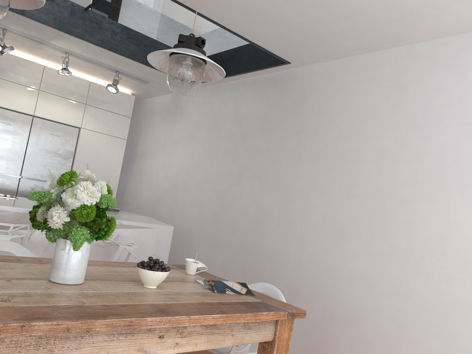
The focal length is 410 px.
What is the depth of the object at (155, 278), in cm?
176.7
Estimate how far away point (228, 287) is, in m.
2.01
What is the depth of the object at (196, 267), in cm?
226.7
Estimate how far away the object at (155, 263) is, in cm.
177.1
